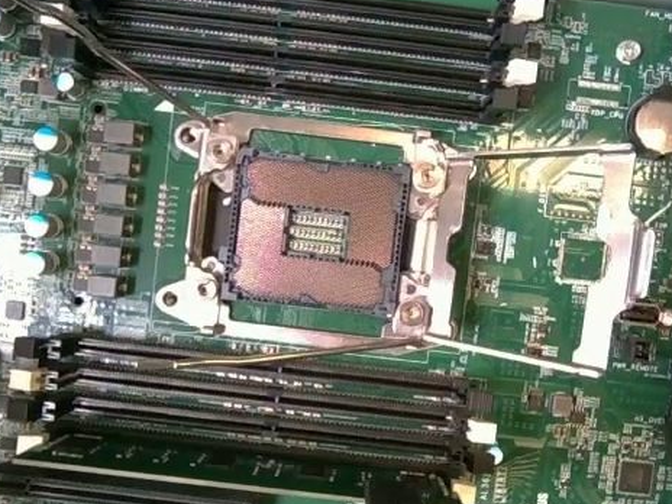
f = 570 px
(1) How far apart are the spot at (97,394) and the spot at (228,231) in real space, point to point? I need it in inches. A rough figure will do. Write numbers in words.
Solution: Three inches.
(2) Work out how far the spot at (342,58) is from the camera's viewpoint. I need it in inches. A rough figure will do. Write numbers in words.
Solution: Eight inches.
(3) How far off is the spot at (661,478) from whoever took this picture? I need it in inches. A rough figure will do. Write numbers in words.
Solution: Eight inches.
